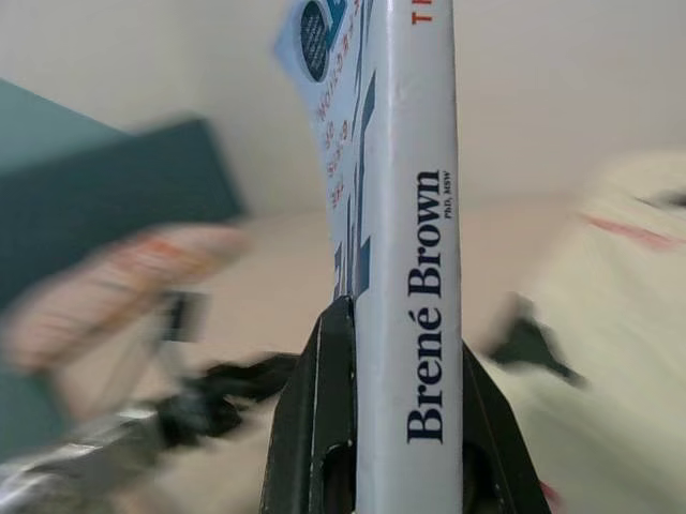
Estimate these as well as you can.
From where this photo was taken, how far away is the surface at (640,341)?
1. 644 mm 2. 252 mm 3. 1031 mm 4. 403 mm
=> 4.
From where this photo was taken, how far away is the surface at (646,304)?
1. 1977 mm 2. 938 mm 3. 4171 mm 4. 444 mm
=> 4.
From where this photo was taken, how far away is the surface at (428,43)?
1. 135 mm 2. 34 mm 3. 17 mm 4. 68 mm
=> 4.
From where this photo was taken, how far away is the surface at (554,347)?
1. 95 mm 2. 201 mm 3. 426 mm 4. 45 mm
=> 3.
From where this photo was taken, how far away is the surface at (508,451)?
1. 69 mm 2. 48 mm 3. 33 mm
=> 1.
